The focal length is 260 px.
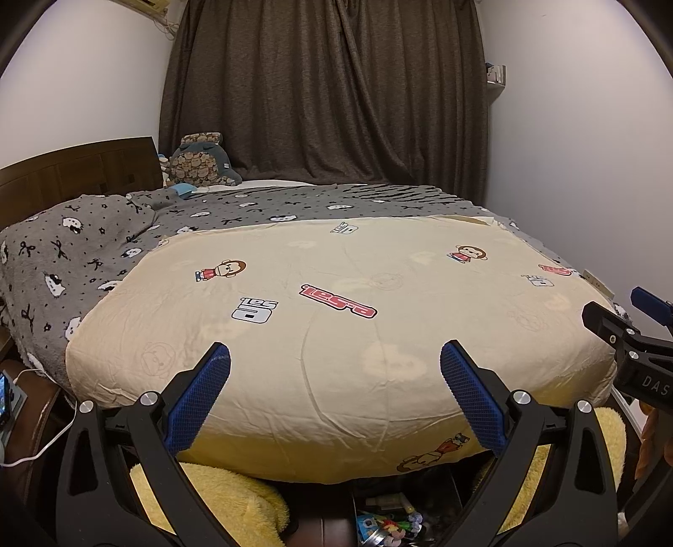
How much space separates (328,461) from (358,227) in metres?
0.621

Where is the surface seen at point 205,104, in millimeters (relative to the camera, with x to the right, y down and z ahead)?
(-986, -1243, 1453)

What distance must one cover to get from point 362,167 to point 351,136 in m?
0.231

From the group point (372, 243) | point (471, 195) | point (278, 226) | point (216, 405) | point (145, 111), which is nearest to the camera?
point (216, 405)

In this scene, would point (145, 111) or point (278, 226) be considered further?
point (145, 111)

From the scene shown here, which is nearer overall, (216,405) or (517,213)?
(216,405)

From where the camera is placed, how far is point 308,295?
445mm

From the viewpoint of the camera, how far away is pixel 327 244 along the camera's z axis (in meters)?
0.652

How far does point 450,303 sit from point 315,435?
30.0 cm

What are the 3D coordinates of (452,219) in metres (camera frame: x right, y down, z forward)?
(0.407, -0.185, 0.842)

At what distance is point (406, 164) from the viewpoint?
1.755 m

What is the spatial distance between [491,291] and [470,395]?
0.437 metres

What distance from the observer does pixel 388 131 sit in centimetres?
164.8

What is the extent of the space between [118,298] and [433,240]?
796mm

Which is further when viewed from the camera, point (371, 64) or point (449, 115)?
point (449, 115)

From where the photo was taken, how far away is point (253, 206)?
1.027 metres

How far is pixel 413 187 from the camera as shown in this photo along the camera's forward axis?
1475 millimetres

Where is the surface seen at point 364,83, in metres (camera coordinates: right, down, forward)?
(0.181, -1.266, 1.410)

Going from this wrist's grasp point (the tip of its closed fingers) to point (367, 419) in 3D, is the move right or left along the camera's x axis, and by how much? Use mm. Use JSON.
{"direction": "right", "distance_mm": 36}

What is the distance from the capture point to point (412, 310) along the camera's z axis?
0.402 metres

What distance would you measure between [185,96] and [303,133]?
40.58 inches

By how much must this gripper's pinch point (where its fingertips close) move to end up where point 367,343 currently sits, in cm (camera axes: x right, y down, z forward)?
(4.1, 6.2, 20.6)

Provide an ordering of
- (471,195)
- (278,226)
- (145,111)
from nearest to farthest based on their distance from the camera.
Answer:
(278,226), (145,111), (471,195)

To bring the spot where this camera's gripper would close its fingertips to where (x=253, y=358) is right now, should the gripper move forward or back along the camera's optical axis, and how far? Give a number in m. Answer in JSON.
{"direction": "forward", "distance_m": 0.182}

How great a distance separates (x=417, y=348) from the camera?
32.5cm

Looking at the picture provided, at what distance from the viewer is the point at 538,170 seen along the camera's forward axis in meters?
1.258

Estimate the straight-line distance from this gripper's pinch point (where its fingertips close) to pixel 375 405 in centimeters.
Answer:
19.2
